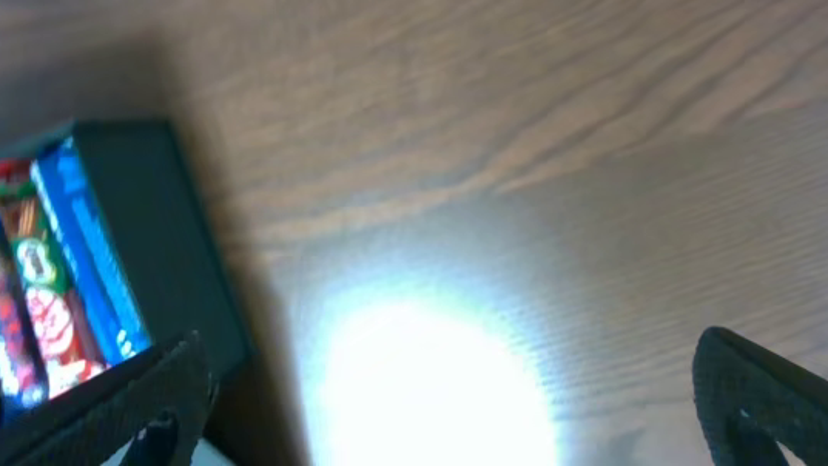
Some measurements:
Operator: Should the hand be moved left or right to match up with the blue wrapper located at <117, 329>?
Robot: Left.
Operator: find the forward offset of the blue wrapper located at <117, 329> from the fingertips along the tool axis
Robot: 0.153 metres.
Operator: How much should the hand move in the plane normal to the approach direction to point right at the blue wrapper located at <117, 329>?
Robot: Left 0.190 metres, down 0.123 metres.
